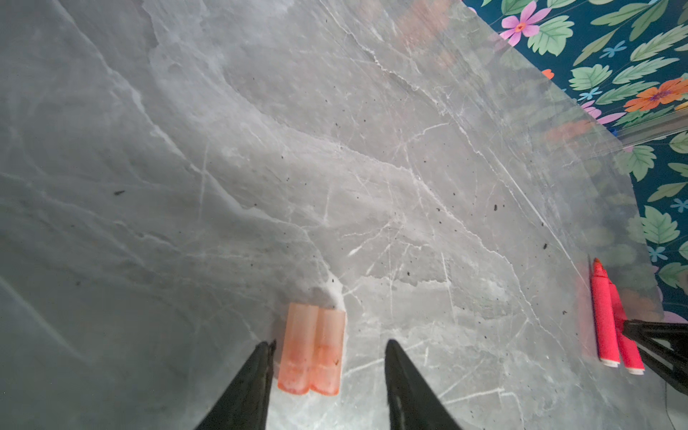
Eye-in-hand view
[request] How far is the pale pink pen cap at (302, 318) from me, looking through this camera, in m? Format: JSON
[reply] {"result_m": 0.118}
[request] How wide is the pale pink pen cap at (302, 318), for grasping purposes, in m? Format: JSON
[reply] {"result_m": 0.014}
